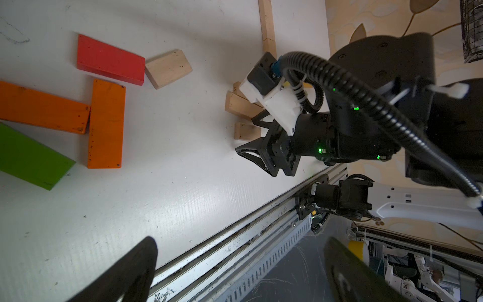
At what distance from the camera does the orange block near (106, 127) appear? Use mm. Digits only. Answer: 179
